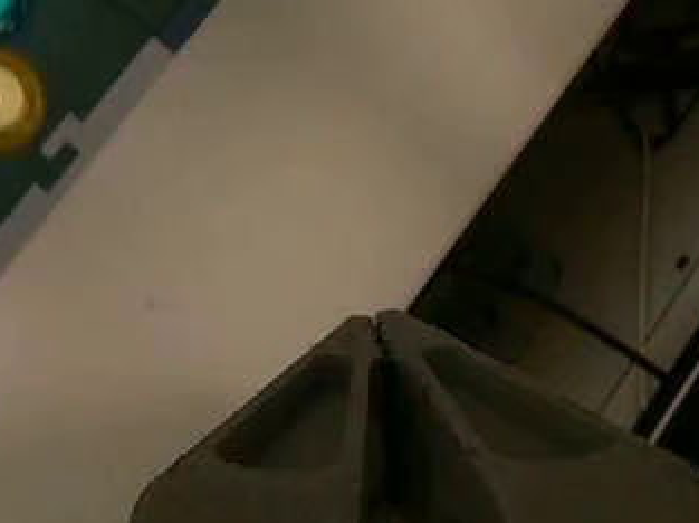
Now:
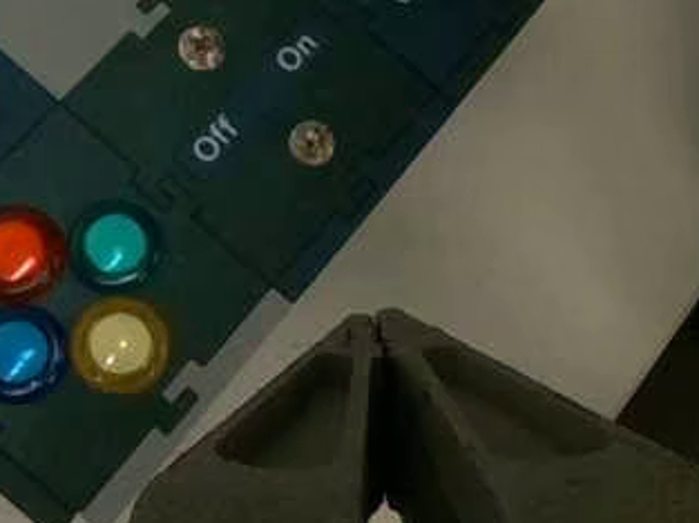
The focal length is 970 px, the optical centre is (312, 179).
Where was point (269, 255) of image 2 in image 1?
[148, 4]
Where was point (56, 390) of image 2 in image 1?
out of view
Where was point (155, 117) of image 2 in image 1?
out of view
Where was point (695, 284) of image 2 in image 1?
[589, 37]
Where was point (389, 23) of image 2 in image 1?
out of view
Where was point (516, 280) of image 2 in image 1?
[411, 33]
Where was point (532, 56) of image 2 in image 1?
out of view
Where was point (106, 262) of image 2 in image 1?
out of view
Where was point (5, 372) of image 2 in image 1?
out of view
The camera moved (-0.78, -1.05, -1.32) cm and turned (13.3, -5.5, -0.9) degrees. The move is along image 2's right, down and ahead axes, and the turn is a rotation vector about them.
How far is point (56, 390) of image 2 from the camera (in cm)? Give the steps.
In image 1: out of view, so can't triangulate
Depth by eye: about 31.9 cm
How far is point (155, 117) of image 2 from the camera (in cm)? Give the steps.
In image 1: out of view, so can't triangulate
Depth by eye: about 34.8 cm
